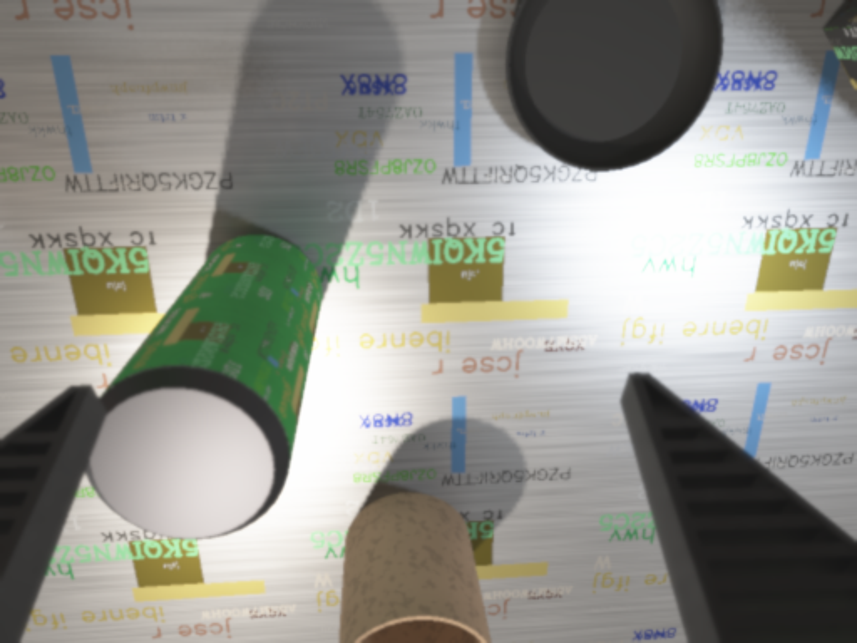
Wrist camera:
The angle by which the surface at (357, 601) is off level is 89°.
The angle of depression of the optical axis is 67°.
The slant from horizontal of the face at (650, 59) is 0°.
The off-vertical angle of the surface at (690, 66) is 48°.
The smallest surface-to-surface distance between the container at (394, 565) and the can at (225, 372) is 3.8 in.
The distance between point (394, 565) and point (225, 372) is 6.4 in.
